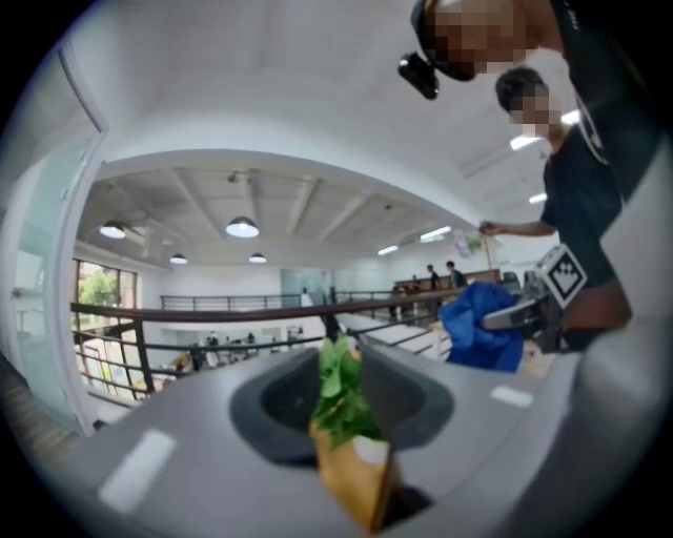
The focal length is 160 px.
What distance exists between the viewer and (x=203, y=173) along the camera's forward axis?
97.86 inches

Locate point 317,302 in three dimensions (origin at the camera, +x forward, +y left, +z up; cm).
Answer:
(712.8, 93.7, -152.4)

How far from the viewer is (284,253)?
661.3cm

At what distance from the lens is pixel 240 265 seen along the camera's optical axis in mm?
5764

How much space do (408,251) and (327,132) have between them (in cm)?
678.5

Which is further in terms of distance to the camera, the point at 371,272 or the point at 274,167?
the point at 371,272

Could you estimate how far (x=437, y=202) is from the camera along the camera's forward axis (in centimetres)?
188.5

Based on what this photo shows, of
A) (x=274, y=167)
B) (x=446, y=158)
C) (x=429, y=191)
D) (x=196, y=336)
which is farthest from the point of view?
(x=196, y=336)

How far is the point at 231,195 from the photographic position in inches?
138.07

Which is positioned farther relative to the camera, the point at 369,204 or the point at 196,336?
the point at 196,336

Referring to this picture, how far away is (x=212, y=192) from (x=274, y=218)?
2233 millimetres

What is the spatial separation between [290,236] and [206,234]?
338.7 cm

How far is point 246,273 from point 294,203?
3.49 metres

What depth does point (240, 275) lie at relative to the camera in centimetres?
572.0

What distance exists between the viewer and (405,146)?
75.03 inches

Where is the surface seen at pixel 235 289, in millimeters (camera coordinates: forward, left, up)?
(5565, 4014, -809)

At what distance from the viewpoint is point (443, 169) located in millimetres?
2320
